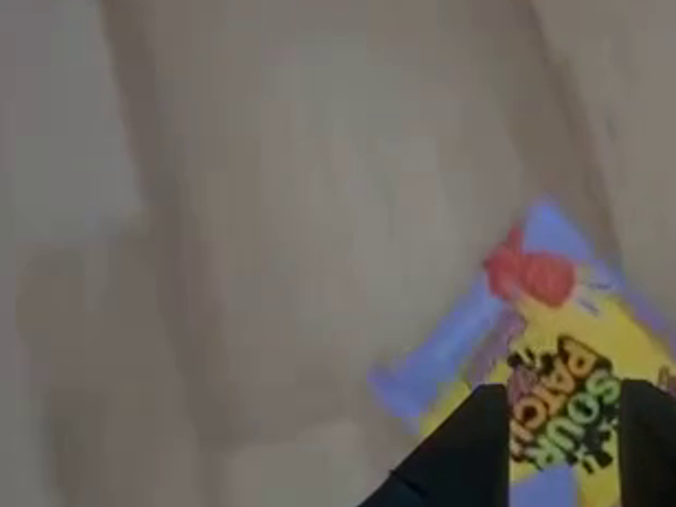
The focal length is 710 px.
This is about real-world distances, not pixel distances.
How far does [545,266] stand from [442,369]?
0.141 feet

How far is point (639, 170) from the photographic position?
0.21 m

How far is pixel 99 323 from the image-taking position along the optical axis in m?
0.24

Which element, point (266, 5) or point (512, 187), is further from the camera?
point (266, 5)

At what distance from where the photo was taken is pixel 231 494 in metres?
0.22

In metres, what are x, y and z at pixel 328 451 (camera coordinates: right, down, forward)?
(-0.002, 0.059, 0.214)

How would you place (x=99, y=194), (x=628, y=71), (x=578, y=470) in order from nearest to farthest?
(x=578, y=470) < (x=628, y=71) < (x=99, y=194)

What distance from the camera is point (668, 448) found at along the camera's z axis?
0.07 metres

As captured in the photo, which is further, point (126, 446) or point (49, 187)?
point (49, 187)

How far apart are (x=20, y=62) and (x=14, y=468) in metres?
0.13

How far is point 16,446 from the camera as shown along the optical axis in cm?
23.5

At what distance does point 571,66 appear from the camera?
0.725ft

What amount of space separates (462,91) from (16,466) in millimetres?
178

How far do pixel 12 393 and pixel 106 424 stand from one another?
31 mm

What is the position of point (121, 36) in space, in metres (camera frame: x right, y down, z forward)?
(-0.068, -0.071, 0.254)

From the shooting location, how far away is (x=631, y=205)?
209 millimetres

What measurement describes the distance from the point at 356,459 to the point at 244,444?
3.4 cm

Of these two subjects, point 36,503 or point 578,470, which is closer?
point 578,470

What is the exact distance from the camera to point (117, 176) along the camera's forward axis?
0.24 meters

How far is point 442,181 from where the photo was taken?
22.3 cm

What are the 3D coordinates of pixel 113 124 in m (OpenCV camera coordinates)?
(-0.070, -0.041, 0.249)

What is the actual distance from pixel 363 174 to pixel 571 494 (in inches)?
4.56

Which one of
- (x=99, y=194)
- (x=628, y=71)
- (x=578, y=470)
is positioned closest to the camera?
(x=578, y=470)
